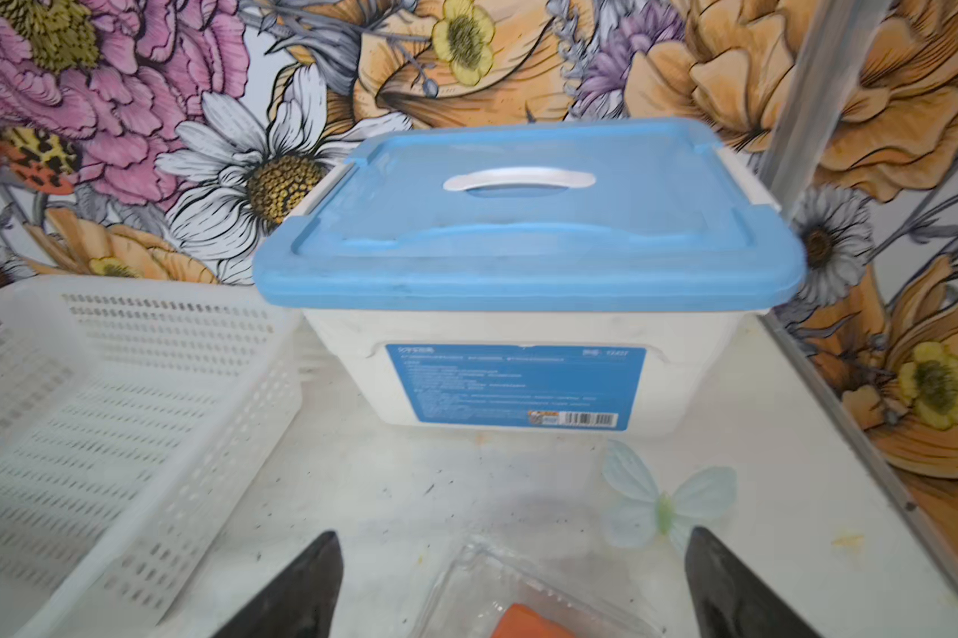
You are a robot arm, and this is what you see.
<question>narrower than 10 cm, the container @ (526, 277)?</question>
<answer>no</answer>
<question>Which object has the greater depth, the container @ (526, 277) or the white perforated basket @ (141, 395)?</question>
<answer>It's the white perforated basket.</answer>
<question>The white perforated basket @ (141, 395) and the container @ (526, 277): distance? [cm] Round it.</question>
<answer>About 47 cm, straight-line.</answer>
